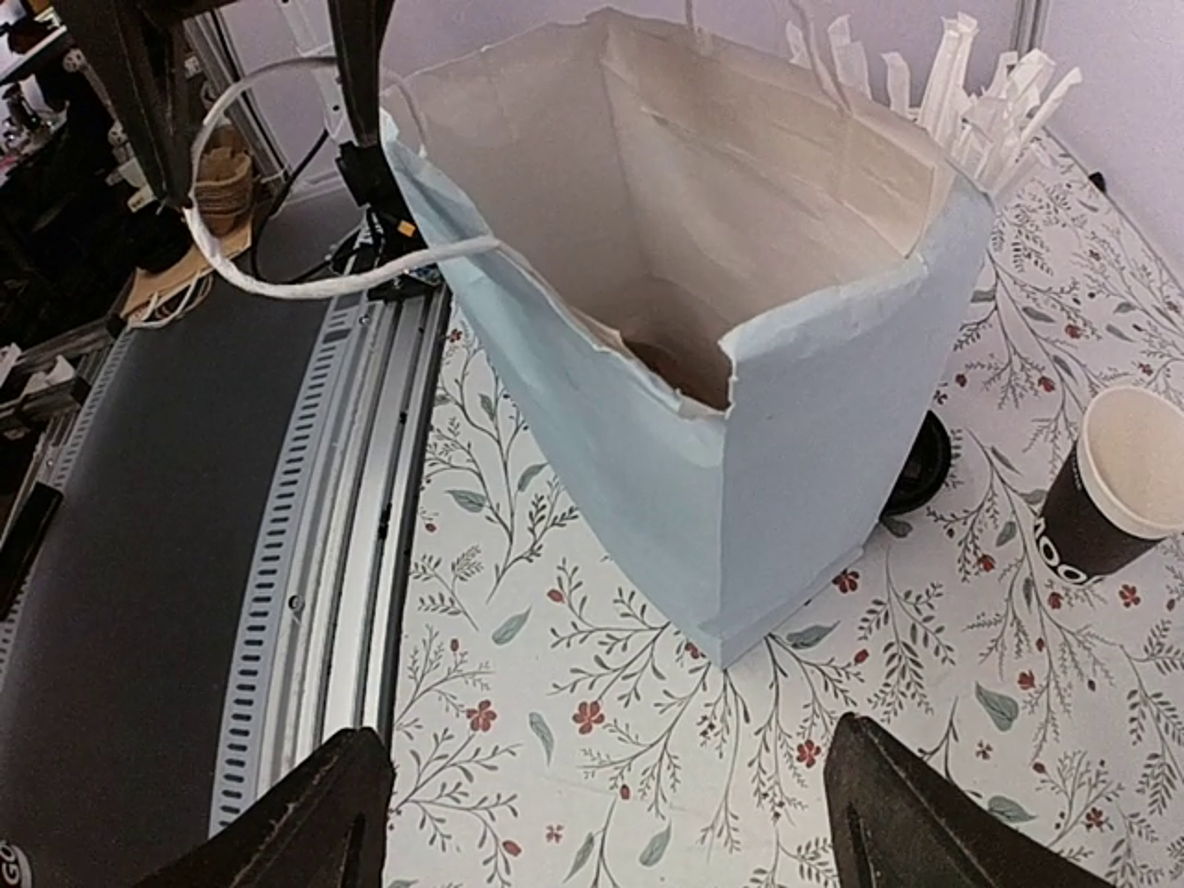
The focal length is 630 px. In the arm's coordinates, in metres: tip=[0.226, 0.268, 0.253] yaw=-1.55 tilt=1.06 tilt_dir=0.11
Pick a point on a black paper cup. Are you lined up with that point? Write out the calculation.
Black paper cup: pixel (1116, 498)
Where the gripper would land if lowered vertically: (677, 806)
Error right in the image ~ 0.238 m
Error up in the image ~ 0.100 m
Image right, in the arm's axes = (cos(yaw), sin(yaw)) = (cos(-1.55), sin(-1.55)) = (0.021, -1.000)
Image up, in the arm's axes = (-sin(yaw), cos(yaw)) = (1.000, 0.021)
Move = error right * image right + error up * image up = 0.238 * (0.021, -1.000) + 0.100 * (1.000, 0.021) = (0.105, -0.236) m
New position = tip + move = (0.226, 0.268) + (0.105, -0.236) = (0.331, 0.032) m
Distance to move = sqrt(0.105**2 + (-0.236)**2) = 0.258 m
Lined up (within 0.02 m)? 0.258 >= 0.02, so no
